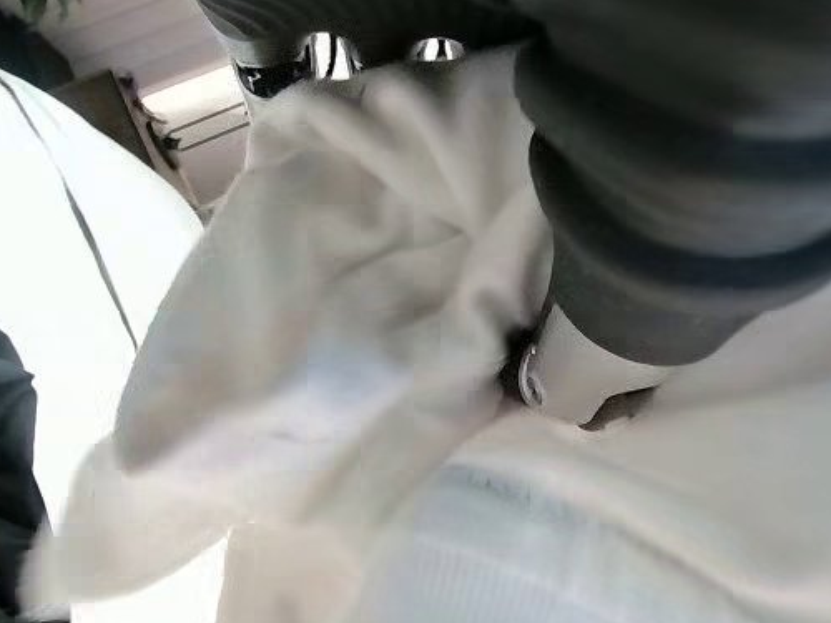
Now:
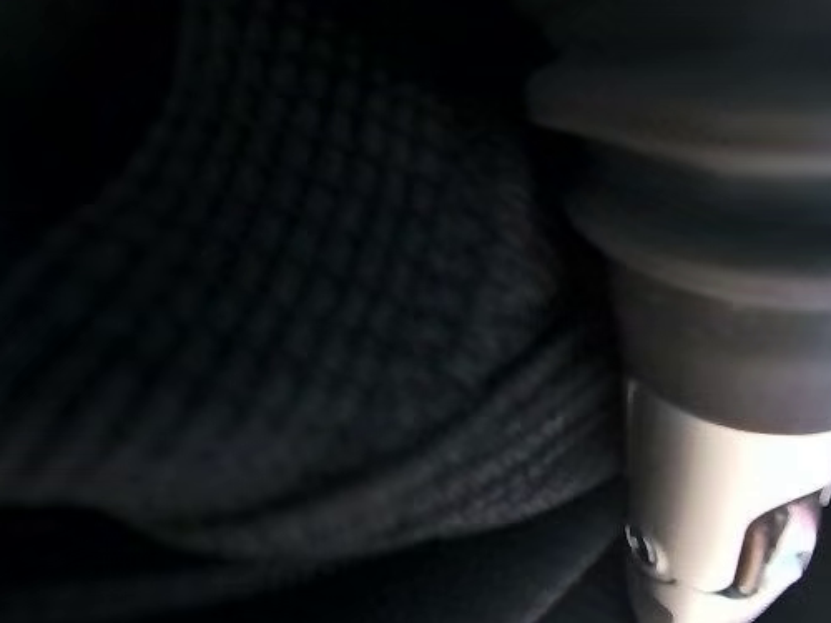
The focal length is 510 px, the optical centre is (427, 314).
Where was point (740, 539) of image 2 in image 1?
moved
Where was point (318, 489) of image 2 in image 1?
moved
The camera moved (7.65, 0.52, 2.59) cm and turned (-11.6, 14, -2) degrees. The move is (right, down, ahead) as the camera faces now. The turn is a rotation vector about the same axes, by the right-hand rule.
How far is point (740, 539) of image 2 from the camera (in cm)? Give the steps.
In image 1: it moved, so can't triangulate
Estimated depth ≈ 6.3 cm
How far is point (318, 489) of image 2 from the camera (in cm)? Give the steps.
In image 1: it moved, so can't triangulate
Estimated depth ≈ 6.0 cm
